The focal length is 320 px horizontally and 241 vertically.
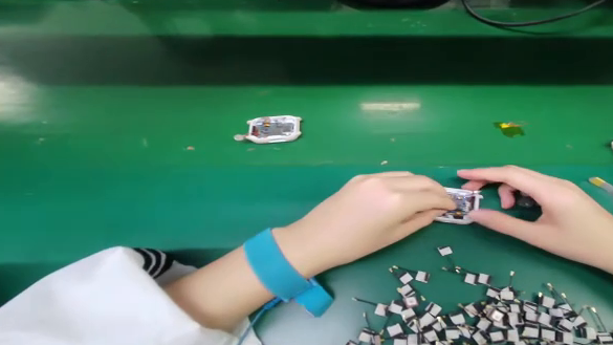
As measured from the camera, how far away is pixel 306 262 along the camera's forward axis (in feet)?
0.68

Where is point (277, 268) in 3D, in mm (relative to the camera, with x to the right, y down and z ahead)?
(-15, 76, 207)

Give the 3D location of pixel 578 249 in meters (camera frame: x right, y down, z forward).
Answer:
(0.176, 0.068, 0.176)

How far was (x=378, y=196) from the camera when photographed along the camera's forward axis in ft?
0.64

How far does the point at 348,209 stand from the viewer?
0.20 metres

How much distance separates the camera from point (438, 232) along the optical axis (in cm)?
23.8

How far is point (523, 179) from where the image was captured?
0.654 feet

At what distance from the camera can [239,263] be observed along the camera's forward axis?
0.21 metres

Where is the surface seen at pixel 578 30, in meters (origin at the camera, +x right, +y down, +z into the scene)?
(0.366, -0.259, 0.359)

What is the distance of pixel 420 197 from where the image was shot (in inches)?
7.83

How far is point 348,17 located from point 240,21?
0.624 feet

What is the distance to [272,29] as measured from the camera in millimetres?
606

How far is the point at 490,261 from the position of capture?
8.55 inches
